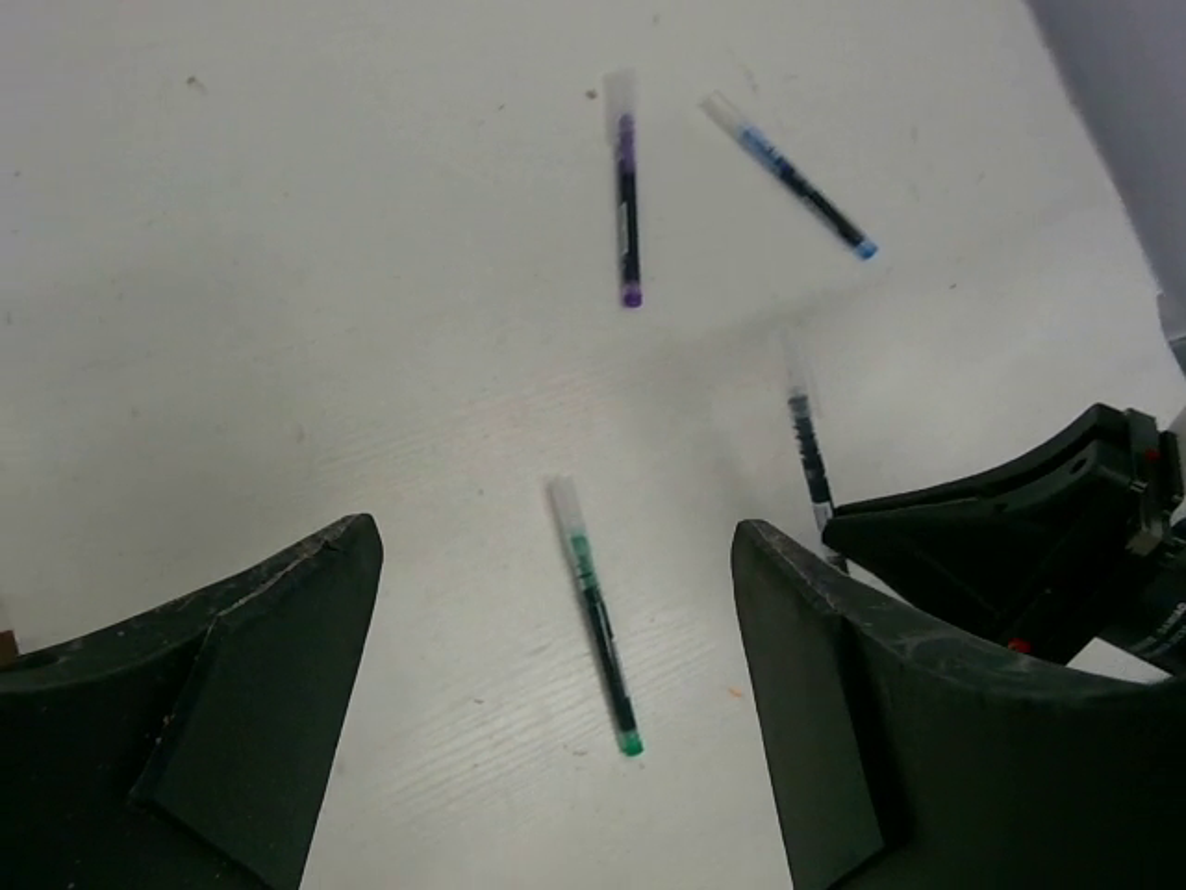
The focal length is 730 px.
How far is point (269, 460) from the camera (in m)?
0.333
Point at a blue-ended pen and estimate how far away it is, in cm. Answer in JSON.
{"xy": [718, 106], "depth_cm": 44.4}
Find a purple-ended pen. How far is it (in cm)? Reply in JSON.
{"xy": [619, 84], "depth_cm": 42.4}
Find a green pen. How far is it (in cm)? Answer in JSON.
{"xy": [562, 492], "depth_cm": 37.3}
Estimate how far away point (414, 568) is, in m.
0.345
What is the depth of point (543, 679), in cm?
35.5
